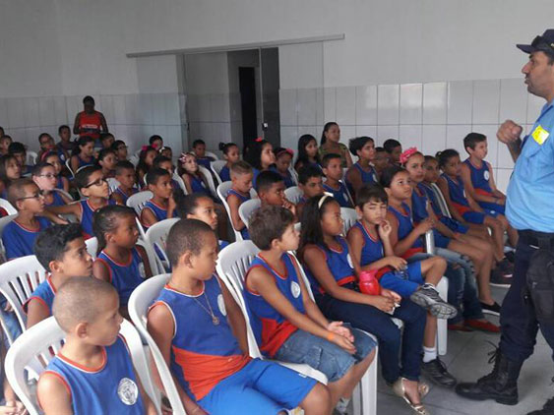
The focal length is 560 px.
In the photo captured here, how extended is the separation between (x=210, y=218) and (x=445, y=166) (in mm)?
2380

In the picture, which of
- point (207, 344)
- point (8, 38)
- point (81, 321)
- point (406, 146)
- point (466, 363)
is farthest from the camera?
point (8, 38)

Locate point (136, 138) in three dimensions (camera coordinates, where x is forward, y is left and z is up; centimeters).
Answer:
(829, 205, 101)

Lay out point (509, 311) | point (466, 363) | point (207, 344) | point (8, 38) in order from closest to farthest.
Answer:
point (207, 344)
point (509, 311)
point (466, 363)
point (8, 38)

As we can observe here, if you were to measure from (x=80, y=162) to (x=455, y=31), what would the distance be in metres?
4.16

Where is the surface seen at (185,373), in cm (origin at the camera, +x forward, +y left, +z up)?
(188, 30, -55)

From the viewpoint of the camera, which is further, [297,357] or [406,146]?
[406,146]

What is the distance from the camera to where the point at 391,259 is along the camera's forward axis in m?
2.83

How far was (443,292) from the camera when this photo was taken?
302 cm

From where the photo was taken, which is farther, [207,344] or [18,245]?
[18,245]

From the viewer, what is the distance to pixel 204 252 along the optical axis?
1.94 metres

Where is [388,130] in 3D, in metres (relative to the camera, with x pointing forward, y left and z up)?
(6.18, -1.23, 0.85)

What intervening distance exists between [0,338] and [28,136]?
268 inches

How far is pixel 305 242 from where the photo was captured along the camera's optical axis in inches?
106

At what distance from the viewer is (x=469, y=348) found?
10.1ft

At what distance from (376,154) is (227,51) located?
11.3 feet

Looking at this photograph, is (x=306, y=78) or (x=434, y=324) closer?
(x=434, y=324)

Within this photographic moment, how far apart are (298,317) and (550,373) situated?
147 centimetres

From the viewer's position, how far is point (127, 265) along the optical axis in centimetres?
253

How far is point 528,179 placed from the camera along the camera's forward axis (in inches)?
86.5

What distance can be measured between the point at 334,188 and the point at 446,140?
2162 mm

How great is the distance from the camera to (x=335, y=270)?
268cm

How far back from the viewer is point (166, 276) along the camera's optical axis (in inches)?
82.2
